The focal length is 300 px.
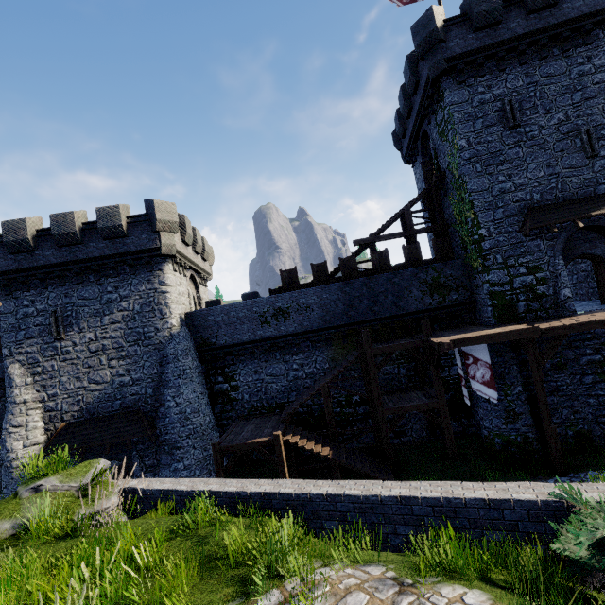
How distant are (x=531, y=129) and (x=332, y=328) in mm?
14858

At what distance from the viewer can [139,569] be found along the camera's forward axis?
520cm

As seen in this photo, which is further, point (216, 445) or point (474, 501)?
point (216, 445)

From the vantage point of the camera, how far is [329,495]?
6309mm

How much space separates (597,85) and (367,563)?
22861 millimetres

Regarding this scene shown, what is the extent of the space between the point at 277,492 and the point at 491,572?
4.05 m

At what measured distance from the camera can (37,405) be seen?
17.1 m

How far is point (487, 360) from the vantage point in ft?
44.0

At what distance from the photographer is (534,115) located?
15.6 m

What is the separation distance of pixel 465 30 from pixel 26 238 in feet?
86.1

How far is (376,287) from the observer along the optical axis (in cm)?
1848

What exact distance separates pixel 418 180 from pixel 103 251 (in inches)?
926

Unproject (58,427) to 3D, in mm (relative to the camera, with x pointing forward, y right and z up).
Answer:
(17141, -13846, -7097)

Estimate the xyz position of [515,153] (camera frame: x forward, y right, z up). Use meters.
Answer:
(15.77, 11.11, 7.76)

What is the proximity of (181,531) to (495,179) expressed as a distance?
1941 centimetres

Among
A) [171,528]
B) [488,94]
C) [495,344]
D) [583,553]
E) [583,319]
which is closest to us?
[583,553]

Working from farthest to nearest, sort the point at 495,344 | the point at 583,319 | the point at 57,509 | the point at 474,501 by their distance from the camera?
1. the point at 495,344
2. the point at 583,319
3. the point at 57,509
4. the point at 474,501

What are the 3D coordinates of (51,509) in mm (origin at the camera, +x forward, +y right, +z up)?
(6902, -5727, -4735)

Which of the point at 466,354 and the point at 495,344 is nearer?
the point at 466,354

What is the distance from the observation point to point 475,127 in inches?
636

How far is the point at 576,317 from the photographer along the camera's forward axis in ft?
46.1

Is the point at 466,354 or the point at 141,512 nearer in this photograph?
the point at 141,512

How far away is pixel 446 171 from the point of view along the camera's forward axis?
18422mm
